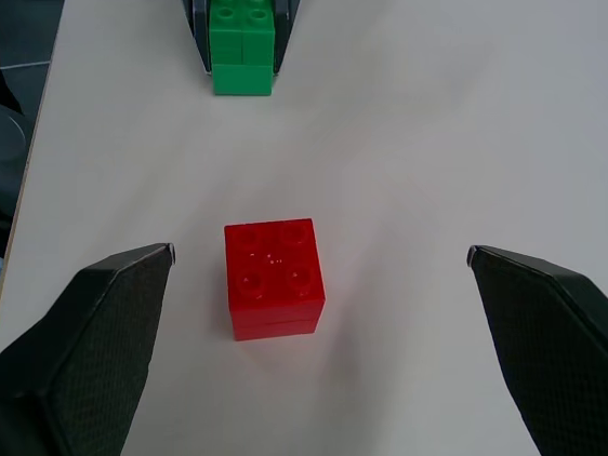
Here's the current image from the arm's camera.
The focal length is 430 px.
What distance separates the surface at (239, 120) from the camera?
=> 215 millimetres
In this picture, how far from the camera is the surface at (279, 59)?
=> 213 millimetres
What's the extra depth of the surface at (243, 88) beyond the surface at (173, 228)?
=> 34 millimetres
Work out how far the surface at (453, 156) is from the camera's viewpoint.
=> 215 millimetres
